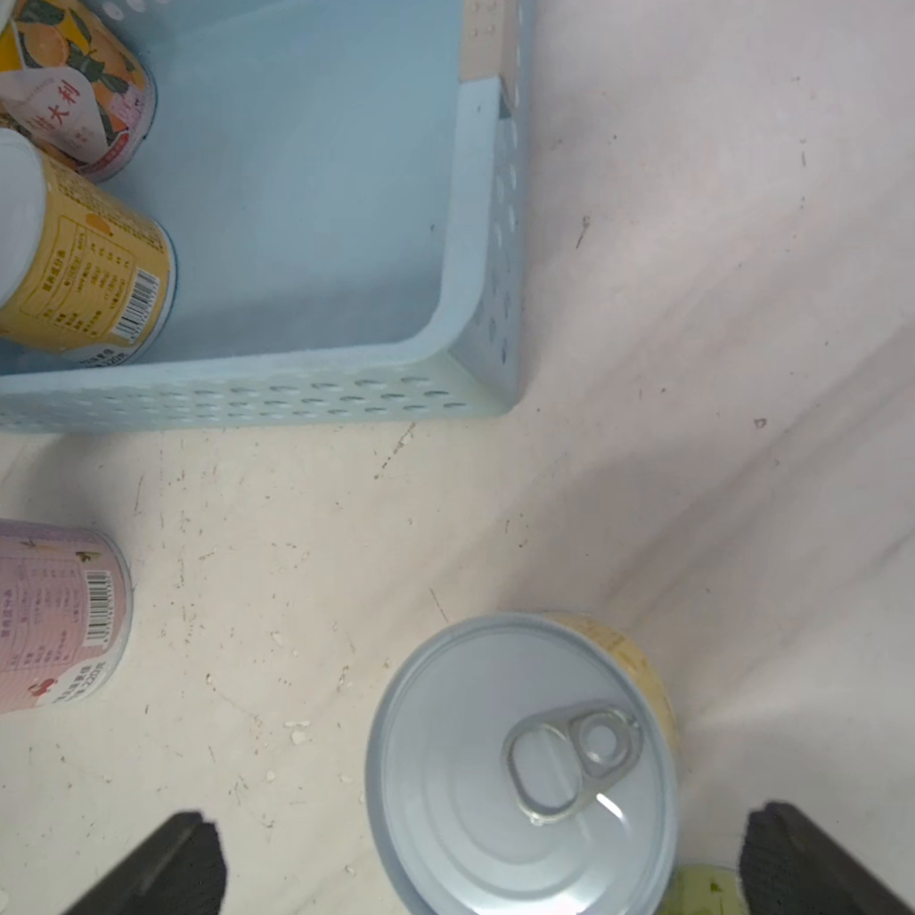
Q: Determine whether the light blue basket near [328, 170] is within 14 inches of the end-effector fingertips. Answer yes or no.
A: yes
Q: the can lid near [518, 753] less than 5 inches from the end effector fingertips
Answer yes or no.
A: yes
